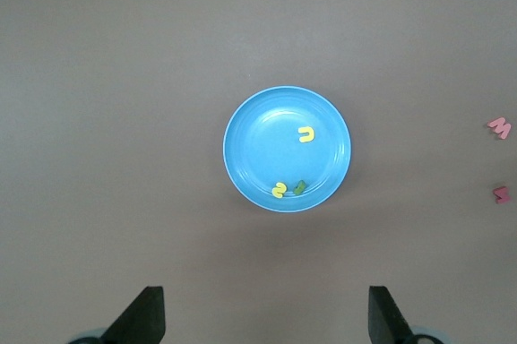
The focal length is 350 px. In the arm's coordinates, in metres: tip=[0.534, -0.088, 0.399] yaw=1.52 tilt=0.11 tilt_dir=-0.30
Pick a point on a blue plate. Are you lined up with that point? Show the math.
Blue plate: at (288, 136)
Where the gripper would land: (289, 153)
Gap right in the image ≈ -0.001 m
Gap up in the image ≈ 0.028 m
Image right, in the arm's axes = (cos(yaw), sin(yaw)) = (cos(1.52), sin(1.52)) = (0.051, 0.999)
Image up, in the arm's axes = (-sin(yaw), cos(yaw)) = (-0.999, 0.051)
Move = gap right × image right + gap up × image up = -0.001 × (0.051, 0.999) + 0.028 × (-0.999, 0.051) = (-0.028, 0.000) m
Target = tip + move = (0.534, -0.088) + (-0.028, 0.000) = (0.506, -0.088) m
Distance to move = √((-0.028)² + 0.000²) = 0.028 m
Lined up (within 0.02 m)? 0.028 ≥ 0.02, so no
